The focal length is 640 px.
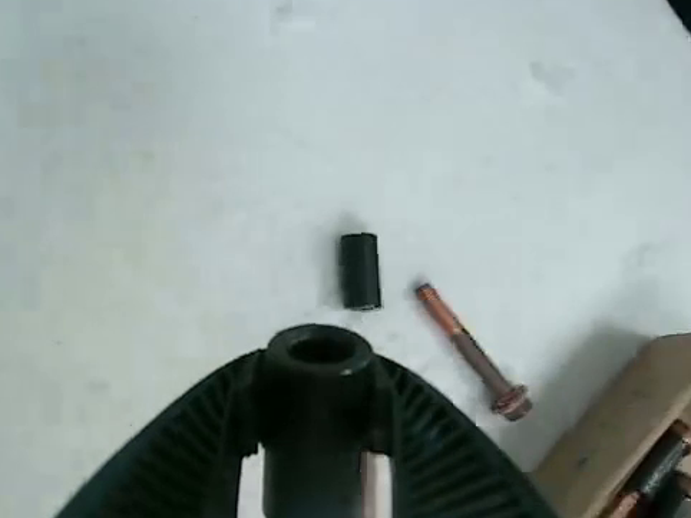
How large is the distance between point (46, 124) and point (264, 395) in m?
0.212

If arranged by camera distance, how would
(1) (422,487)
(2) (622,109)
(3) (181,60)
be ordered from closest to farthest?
(1) (422,487) → (3) (181,60) → (2) (622,109)

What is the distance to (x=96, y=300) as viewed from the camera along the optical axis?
271 mm

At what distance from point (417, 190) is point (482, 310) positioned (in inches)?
2.64

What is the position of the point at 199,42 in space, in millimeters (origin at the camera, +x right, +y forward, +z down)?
(-68, 310, -101)

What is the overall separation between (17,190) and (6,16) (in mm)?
79

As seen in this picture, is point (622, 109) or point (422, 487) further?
point (622, 109)

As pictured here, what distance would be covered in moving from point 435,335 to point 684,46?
23.9 centimetres

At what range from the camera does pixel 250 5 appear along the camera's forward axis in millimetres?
322

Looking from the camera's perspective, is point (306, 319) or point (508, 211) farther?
point (508, 211)

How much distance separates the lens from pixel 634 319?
0.332 metres

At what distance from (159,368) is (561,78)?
25.8 centimetres

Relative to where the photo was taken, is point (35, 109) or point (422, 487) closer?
point (422, 487)

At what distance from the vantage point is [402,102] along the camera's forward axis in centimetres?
33.0

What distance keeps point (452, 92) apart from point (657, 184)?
12.5 cm

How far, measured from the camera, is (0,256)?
0.874 feet

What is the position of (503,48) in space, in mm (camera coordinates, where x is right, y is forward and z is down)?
(85, 354, -113)

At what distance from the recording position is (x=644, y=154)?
1.179ft

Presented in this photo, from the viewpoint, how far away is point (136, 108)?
0.295 m

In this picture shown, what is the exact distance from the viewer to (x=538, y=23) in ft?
1.192

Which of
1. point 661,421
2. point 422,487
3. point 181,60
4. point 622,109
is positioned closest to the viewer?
point 422,487

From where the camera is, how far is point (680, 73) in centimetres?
38.0

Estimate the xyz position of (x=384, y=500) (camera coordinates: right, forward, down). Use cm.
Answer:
(1.7, 27.7, 10.5)
